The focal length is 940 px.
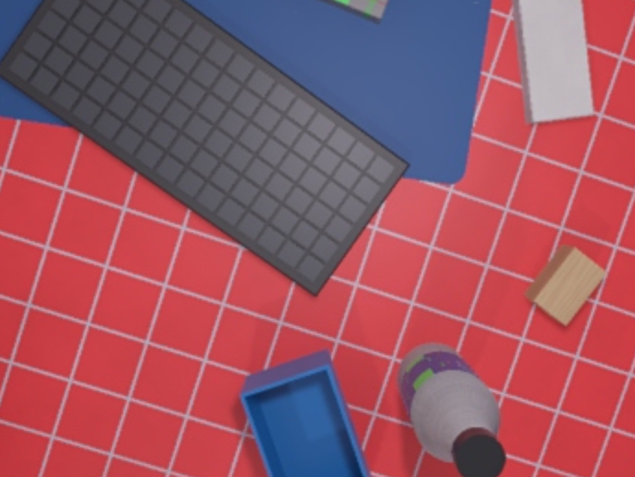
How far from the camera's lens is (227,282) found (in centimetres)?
76.7

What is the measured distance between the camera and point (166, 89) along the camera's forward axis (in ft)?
2.438

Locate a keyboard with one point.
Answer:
(201, 115)

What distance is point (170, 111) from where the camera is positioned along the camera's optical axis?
741mm

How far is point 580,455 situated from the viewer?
2.544 ft

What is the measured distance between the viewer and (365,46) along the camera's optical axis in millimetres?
755

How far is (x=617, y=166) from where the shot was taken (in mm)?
762

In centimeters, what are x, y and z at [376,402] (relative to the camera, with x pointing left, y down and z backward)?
(-4.9, 13.5, -77.3)

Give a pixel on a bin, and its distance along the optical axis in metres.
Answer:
(308, 441), 0.772 metres

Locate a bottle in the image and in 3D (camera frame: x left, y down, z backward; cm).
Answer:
(451, 411), at (-8.6, 11.1, -59.7)

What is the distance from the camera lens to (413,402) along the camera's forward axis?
651mm

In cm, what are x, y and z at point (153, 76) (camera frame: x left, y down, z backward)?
(12.5, -12.4, -73.9)

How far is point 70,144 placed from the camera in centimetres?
76.1
